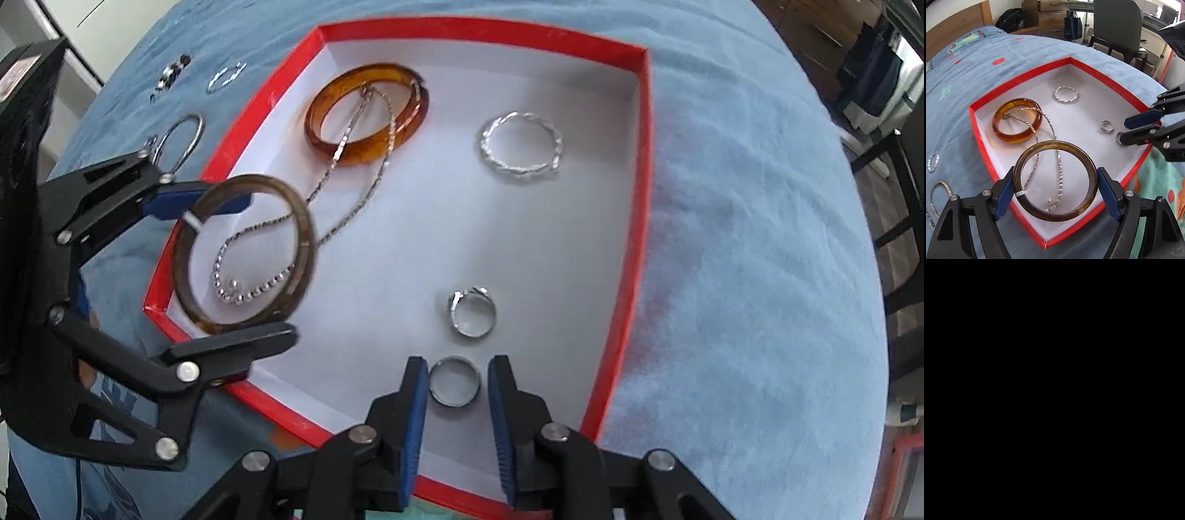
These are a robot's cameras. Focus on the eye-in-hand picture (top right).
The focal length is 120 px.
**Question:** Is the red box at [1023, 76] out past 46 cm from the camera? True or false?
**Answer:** false

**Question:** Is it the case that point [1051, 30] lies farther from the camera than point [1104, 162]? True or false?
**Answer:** true

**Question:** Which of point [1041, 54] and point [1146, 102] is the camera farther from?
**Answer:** point [1041, 54]

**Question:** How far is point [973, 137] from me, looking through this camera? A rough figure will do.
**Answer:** ~16 cm

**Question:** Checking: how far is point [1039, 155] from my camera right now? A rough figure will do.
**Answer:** ~15 cm

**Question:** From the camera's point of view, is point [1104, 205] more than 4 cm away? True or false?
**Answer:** true

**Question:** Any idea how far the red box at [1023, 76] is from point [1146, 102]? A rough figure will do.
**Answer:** ~24 cm

